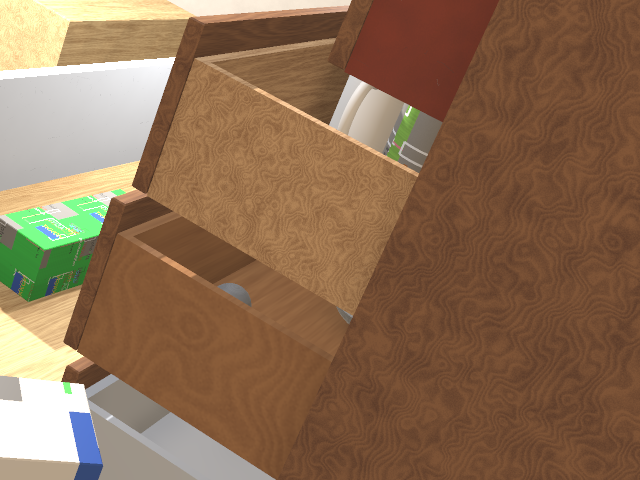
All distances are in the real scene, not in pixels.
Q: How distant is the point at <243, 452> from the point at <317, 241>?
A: roughly 16.7 centimetres
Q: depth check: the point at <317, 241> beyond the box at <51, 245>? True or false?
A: false
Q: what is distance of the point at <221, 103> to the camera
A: About 65.5 centimetres.
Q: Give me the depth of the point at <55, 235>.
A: Close to 106.9 centimetres.
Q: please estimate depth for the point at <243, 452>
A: Close to 71.2 centimetres.
